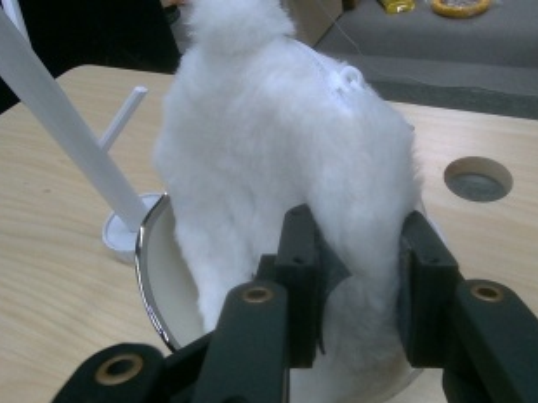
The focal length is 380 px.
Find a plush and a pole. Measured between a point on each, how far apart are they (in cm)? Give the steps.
Plush: at (287, 131), depth ≈ 9.1 cm
Pole: at (52, 112), depth ≈ 20.7 cm
Gap in the image plane ≈ 14.3 cm
Depth gap = 20.7 - 9.1 = 11.6 cm
Distance = sqrt(gap in the image plane^2 + depth gap^2) = sqrt(14.3^2 + 11.6^2) = 18.4 cm
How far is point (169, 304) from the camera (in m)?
0.174
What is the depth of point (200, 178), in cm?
15.5
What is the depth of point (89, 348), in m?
0.241
